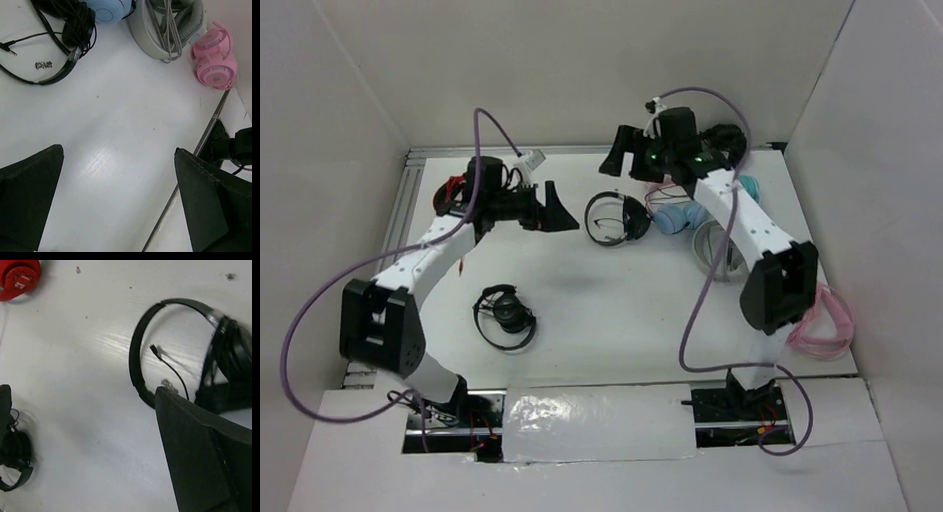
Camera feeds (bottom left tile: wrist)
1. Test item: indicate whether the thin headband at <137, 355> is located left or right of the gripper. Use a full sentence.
Horizontally, the thin headband at <137, 355> is offset from the gripper to the right.
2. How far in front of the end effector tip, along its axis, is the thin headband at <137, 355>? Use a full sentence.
The axial distance from the jaws to the thin headband at <137, 355> is 16.4 cm.
